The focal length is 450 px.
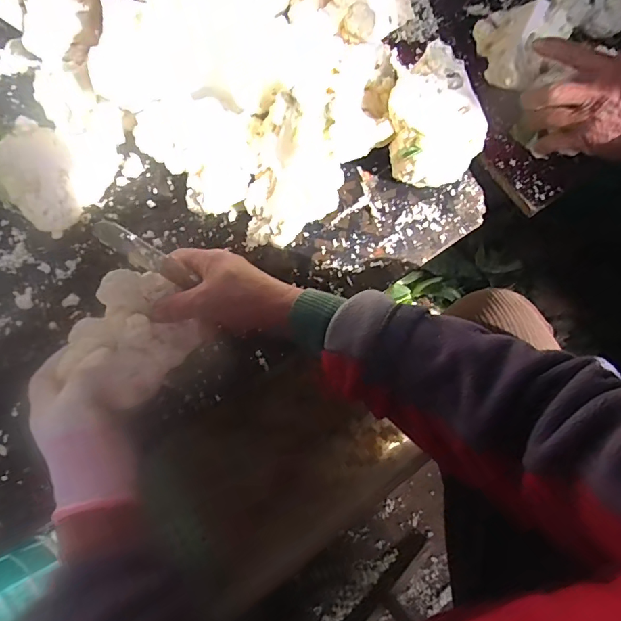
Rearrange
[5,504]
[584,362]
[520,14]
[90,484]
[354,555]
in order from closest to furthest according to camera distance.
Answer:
[584,362], [90,484], [5,504], [520,14], [354,555]

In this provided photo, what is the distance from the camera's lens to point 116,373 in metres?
0.390

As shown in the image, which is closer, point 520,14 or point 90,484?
point 90,484

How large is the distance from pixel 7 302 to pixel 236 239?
24.2 centimetres

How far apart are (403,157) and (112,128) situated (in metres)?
0.310

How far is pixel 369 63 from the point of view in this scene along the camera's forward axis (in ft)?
1.607

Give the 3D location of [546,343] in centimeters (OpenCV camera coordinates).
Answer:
(19.8, 2.8, 38.1)

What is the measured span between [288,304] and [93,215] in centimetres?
26.9

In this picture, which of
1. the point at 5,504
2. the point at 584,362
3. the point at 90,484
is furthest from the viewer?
the point at 5,504

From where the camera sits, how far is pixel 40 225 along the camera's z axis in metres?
0.466

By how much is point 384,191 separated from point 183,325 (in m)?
0.266

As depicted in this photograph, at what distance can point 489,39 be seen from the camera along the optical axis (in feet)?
1.690

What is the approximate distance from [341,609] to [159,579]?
1.797 ft

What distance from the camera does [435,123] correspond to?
46.0cm

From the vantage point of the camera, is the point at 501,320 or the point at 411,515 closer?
the point at 501,320

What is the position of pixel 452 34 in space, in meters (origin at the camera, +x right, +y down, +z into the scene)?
(0.176, -0.342, 0.562)

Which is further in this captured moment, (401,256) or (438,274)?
(438,274)

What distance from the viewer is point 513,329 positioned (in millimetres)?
373

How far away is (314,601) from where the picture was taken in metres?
0.743

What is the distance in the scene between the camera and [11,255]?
0.479 meters

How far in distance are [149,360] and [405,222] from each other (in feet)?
1.011

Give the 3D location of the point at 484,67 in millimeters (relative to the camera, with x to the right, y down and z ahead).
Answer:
(203, -283, 529)

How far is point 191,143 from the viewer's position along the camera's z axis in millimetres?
501
